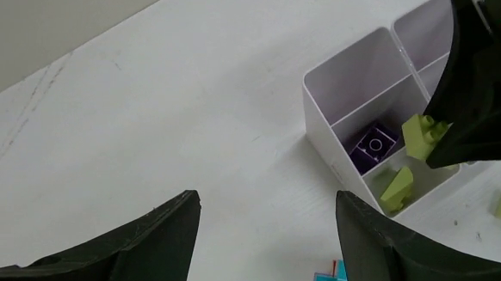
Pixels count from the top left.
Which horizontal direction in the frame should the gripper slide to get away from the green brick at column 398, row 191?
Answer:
left
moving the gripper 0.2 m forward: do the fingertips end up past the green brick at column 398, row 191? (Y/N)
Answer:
Y
